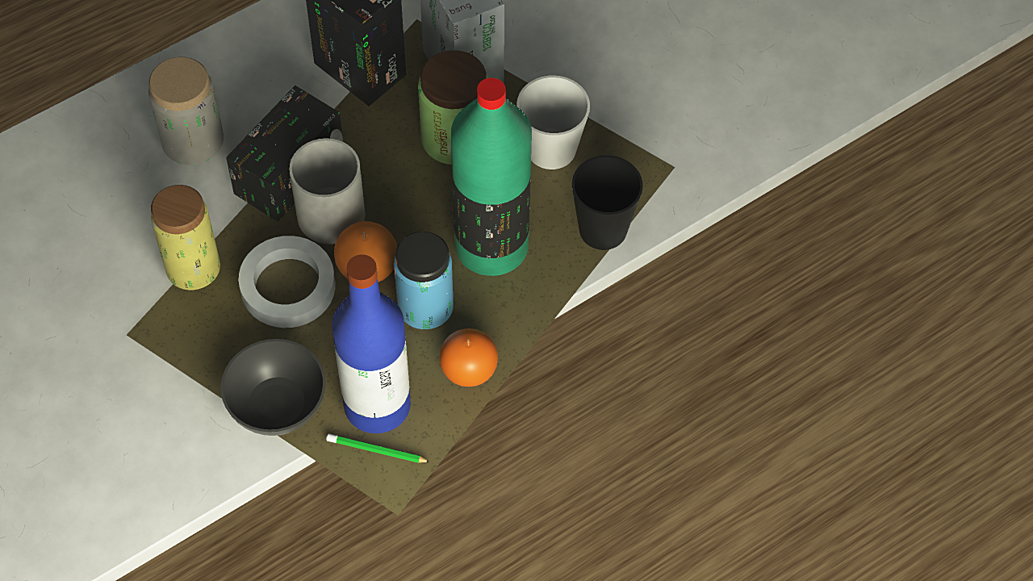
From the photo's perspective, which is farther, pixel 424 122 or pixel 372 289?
pixel 424 122

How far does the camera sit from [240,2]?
3680 mm

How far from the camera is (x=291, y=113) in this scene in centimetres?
230.6

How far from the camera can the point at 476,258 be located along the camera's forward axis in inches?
89.07

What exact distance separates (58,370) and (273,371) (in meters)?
0.248

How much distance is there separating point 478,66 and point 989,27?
2.241 ft

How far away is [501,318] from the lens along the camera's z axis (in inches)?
89.01

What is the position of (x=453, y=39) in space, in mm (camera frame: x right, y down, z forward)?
(-75, -297, 2296)

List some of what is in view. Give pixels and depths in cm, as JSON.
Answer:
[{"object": "cup", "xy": [554, 119], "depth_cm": 237.8}]

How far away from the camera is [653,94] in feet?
7.955

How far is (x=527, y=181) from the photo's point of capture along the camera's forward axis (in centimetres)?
216.3

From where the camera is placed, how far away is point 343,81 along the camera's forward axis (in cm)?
241.5

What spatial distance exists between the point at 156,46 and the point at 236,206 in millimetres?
1382

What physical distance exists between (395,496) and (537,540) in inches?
40.15

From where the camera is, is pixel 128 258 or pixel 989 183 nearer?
pixel 128 258

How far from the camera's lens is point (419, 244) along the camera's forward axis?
2167mm

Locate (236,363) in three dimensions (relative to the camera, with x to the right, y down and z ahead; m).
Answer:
(-0.314, 0.082, 2.185)

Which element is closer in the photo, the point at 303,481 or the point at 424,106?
the point at 424,106
